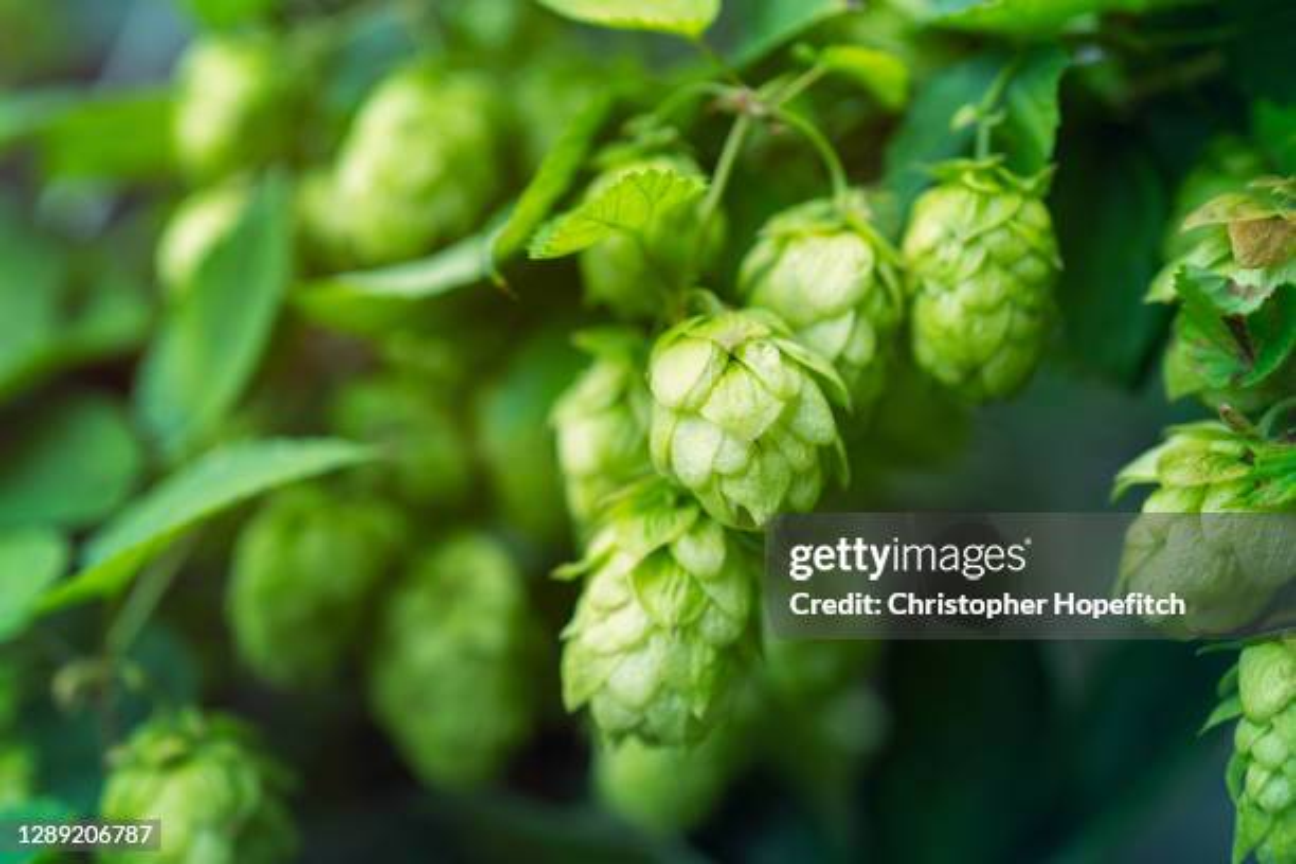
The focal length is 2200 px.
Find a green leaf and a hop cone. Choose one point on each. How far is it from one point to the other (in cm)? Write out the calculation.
Green leaf: at (193, 507), depth ≈ 37.0 cm
Hop cone: at (659, 619), depth ≈ 32.0 cm
Offset across the image ≈ 7.9 cm
Depth offset = 37.0 - 32.0 = 5.0 cm
Distance = sqrt(offset across the image^2 + depth offset^2) = sqrt(7.9^2 + 5.0^2) = 9.3 cm
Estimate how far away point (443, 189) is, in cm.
41.1
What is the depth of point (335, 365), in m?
0.48
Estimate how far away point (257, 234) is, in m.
0.44
